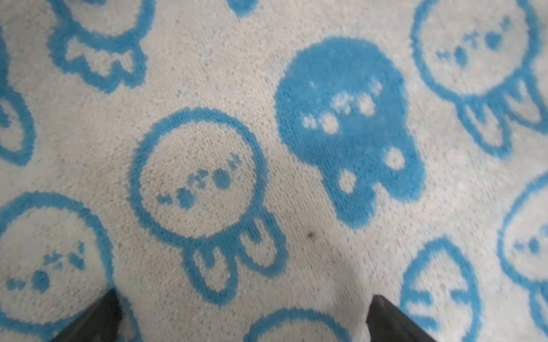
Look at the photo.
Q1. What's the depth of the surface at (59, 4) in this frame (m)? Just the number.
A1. 0.075

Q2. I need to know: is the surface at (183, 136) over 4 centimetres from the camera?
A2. yes

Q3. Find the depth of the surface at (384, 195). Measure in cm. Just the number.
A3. 10.4

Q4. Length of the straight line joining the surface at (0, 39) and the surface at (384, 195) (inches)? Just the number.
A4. 5.7

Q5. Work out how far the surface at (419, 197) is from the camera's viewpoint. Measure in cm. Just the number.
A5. 10.6

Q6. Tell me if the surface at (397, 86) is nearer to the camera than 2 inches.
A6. no

